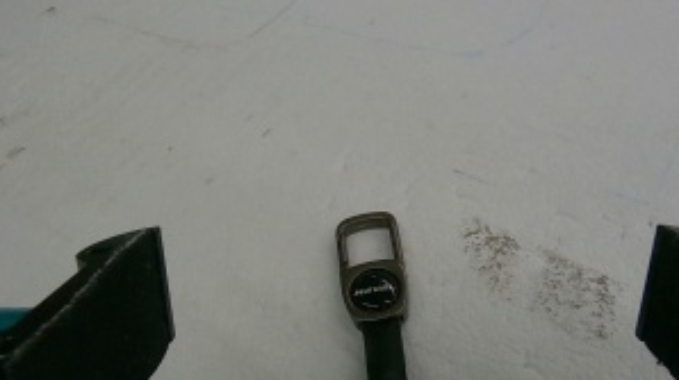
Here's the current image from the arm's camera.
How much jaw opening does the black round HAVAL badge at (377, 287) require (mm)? 15 millimetres
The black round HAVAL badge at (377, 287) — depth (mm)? 152 millimetres
